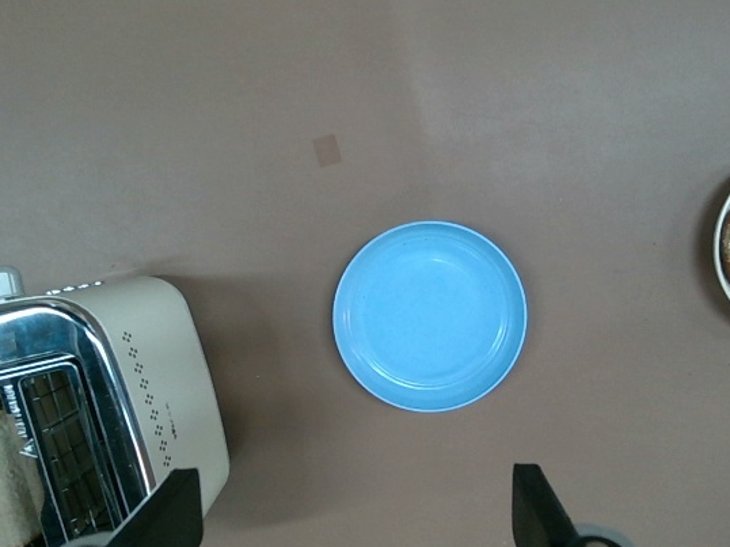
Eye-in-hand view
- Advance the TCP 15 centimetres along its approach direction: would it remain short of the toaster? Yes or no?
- yes
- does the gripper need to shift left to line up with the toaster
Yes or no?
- yes
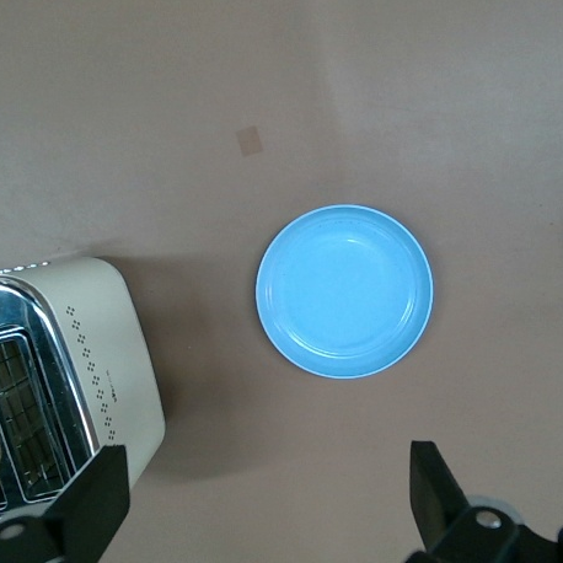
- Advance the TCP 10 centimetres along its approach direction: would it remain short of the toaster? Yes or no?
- yes
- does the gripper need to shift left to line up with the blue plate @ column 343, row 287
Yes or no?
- no
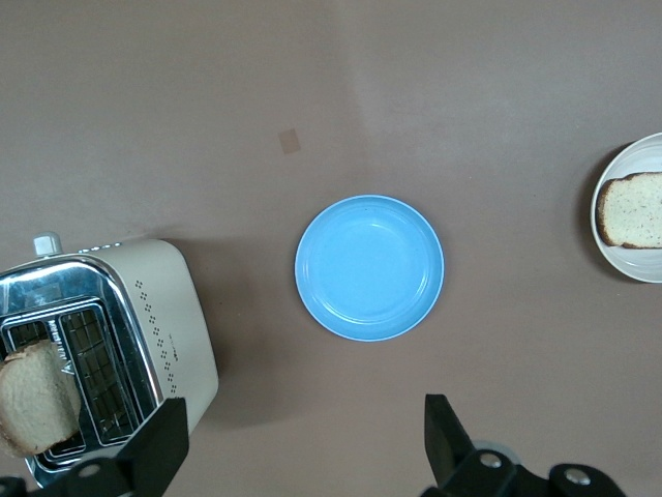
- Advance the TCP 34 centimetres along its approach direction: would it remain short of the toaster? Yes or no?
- no
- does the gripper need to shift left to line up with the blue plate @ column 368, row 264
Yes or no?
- no
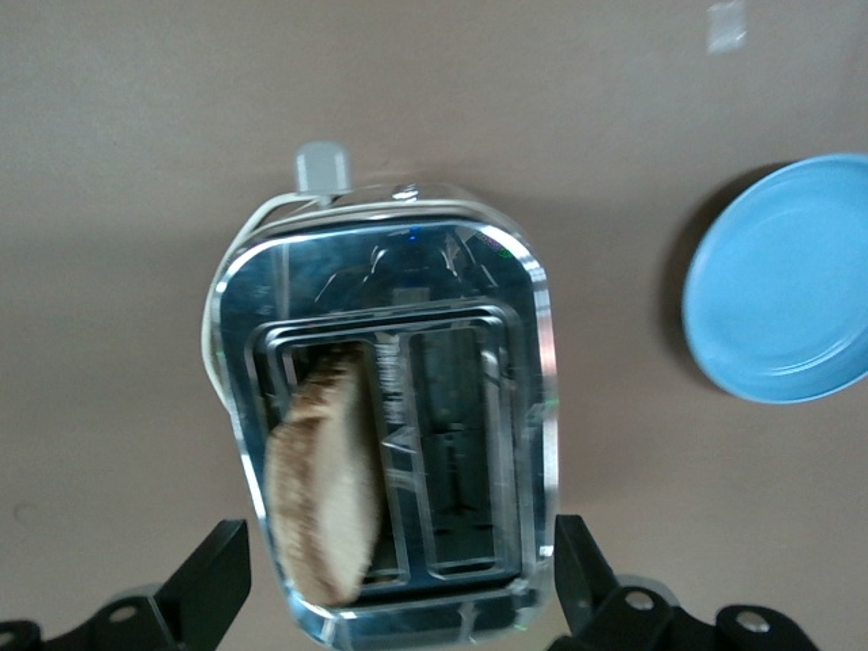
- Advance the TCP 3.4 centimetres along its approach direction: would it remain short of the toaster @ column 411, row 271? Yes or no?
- yes
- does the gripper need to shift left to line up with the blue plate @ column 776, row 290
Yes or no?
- no
